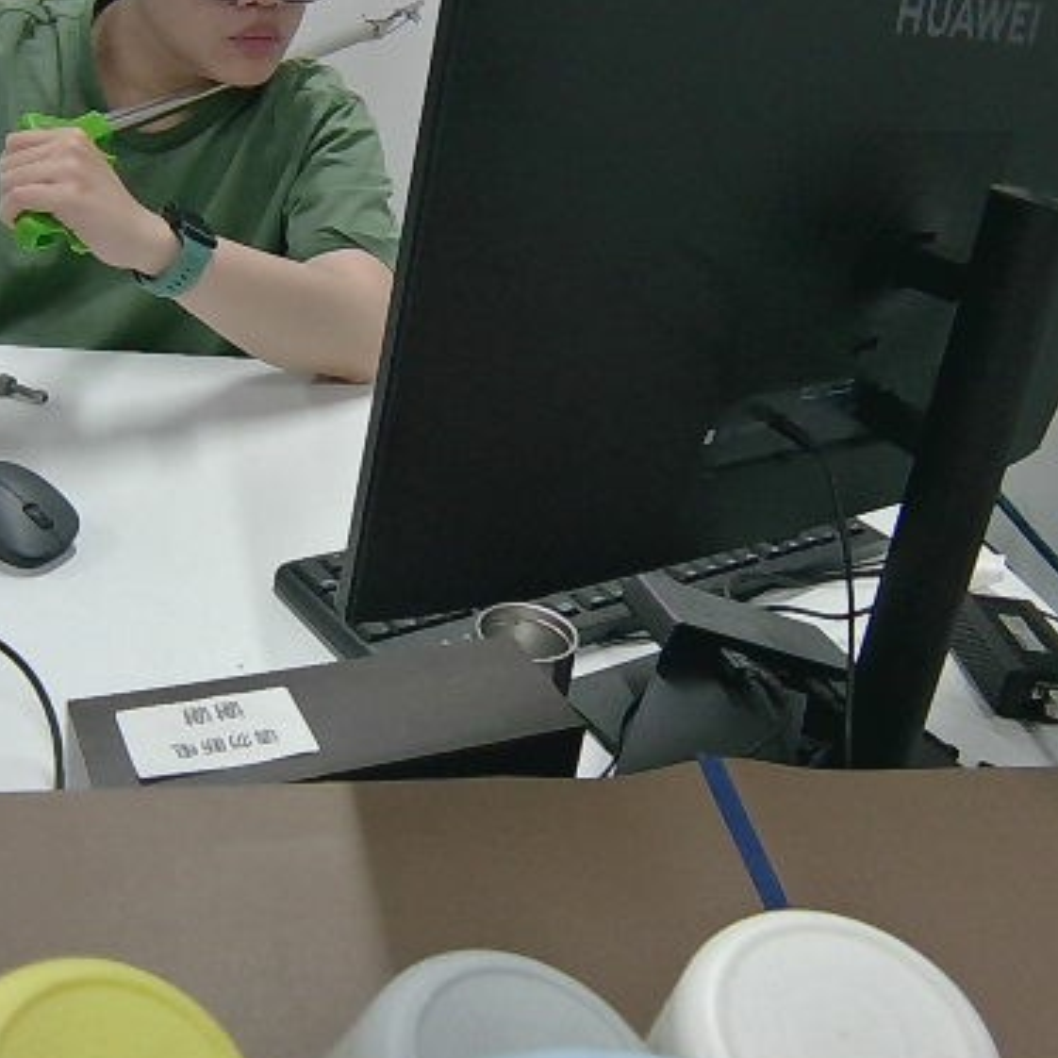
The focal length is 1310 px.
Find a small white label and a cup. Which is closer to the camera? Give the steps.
Small white label: pixel (233, 728), depth ≈ 58.3 cm
Cup: pixel (541, 629), depth ≈ 71.8 cm
Comparison: 58.3 < 71.8
Answer: small white label
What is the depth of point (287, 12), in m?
1.041
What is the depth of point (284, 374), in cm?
112.8
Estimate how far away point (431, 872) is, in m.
0.469
